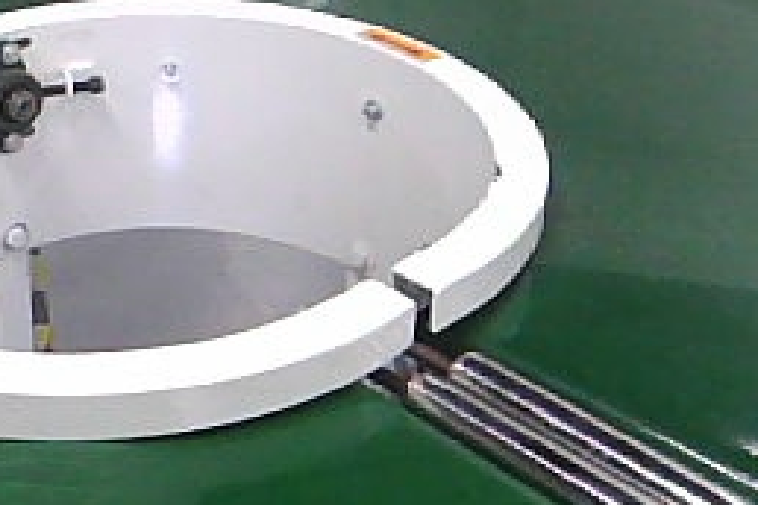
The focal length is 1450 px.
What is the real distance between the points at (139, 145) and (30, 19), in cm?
16.5
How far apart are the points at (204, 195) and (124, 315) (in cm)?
99.1
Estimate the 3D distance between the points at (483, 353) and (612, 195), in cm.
24.2
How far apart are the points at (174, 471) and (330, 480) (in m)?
0.087
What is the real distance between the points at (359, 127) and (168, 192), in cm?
21.7
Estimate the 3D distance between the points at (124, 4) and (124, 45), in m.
0.040
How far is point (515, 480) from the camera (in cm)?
81.2
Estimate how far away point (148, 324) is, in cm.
233.3
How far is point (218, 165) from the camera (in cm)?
139.1
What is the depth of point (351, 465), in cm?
81.5
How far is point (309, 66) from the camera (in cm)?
130.6
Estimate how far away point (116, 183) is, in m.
1.406
